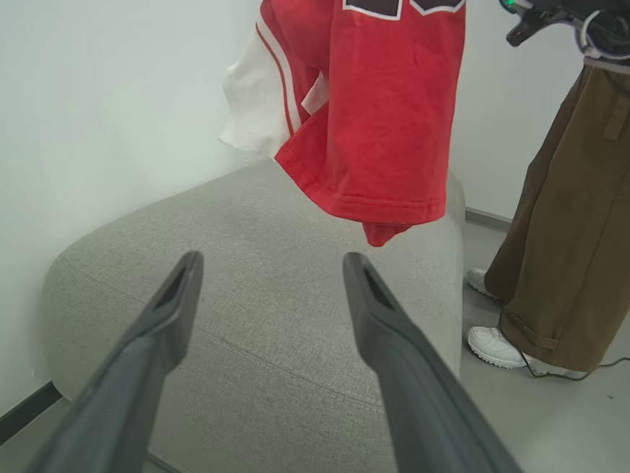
Tell me which of the spot at (607, 289) and the spot at (27, 307) sits nearer to the lens. -> The spot at (27, 307)
Tell me which of the spot at (510, 67) and the spot at (36, 121) sits nearer to the lens. -> The spot at (36, 121)
Tell me which of the spot at (488, 81) and the spot at (216, 422) sits nearer to the lens. -> The spot at (216, 422)
At what distance from the camera does the spot at (99, 59) appear? -> Approximately 0.47 metres
